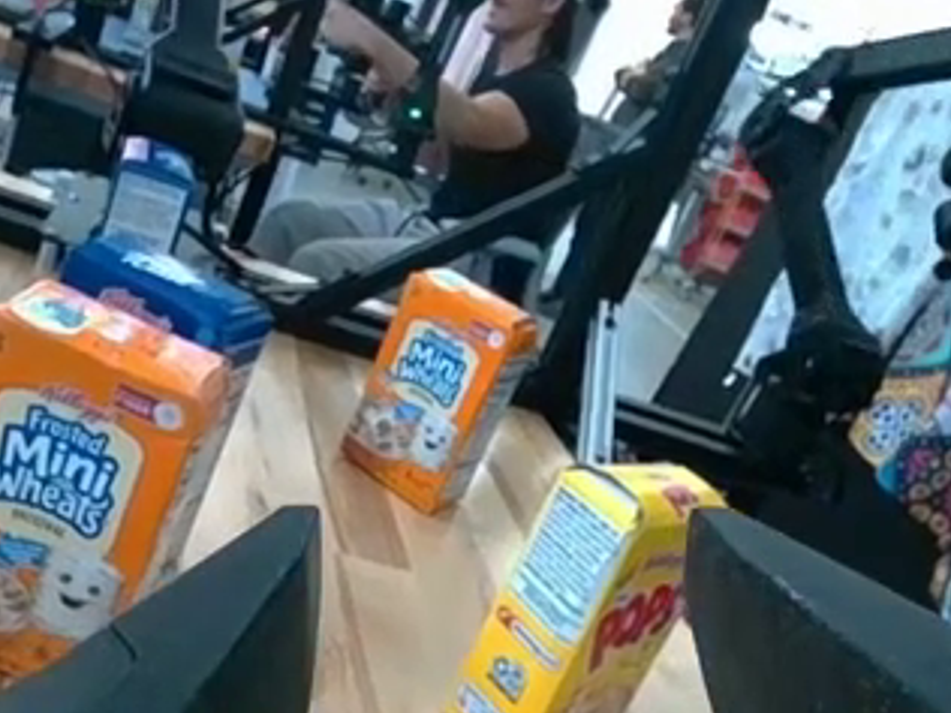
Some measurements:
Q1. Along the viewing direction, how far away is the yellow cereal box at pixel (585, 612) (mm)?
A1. about 358 mm

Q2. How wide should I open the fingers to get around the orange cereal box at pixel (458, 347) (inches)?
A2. about 3.1 in

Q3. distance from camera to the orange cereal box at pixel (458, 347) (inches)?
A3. about 21.9 in

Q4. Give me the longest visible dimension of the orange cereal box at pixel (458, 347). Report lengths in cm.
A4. about 13.2 cm

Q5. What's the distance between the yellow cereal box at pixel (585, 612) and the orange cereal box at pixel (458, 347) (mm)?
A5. about 228 mm

